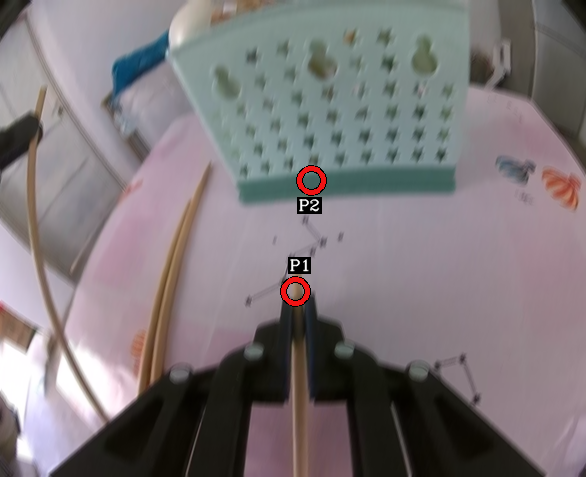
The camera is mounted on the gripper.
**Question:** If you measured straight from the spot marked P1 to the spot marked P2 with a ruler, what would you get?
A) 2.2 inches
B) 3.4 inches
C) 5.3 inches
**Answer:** B

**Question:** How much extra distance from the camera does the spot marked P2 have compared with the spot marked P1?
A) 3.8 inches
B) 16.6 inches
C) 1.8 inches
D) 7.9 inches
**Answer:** C

